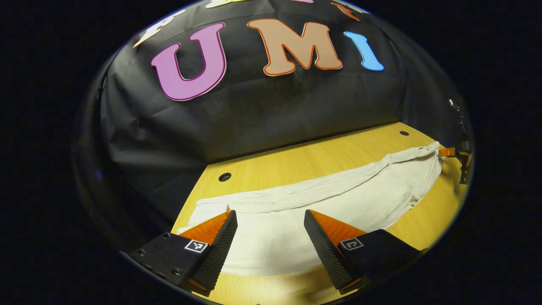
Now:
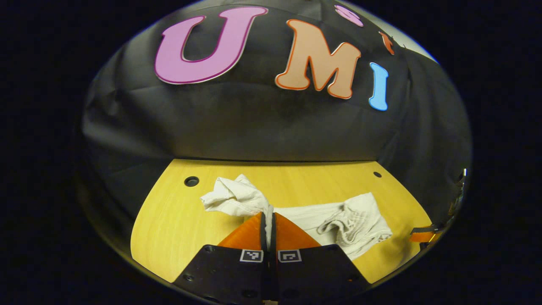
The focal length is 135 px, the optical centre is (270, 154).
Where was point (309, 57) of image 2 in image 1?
[283, 45]
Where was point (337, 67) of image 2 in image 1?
[314, 45]
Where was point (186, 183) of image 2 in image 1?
[220, 179]
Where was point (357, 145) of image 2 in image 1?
[372, 110]
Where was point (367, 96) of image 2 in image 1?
[358, 61]
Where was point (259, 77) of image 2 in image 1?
[250, 74]
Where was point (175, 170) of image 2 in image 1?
[210, 172]
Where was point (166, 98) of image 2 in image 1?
[184, 113]
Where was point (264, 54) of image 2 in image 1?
[245, 55]
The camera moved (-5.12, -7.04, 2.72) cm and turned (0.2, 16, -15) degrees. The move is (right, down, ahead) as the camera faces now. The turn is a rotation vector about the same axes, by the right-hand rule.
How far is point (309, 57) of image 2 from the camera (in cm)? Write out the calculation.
In image 1: (283, 45)
Lens distortion: too large to triangulate
Depth by eye ~ 28.6 cm
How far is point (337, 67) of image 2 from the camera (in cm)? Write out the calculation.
In image 1: (314, 45)
Lens distortion: too large to triangulate
Depth by eye ~ 32.2 cm
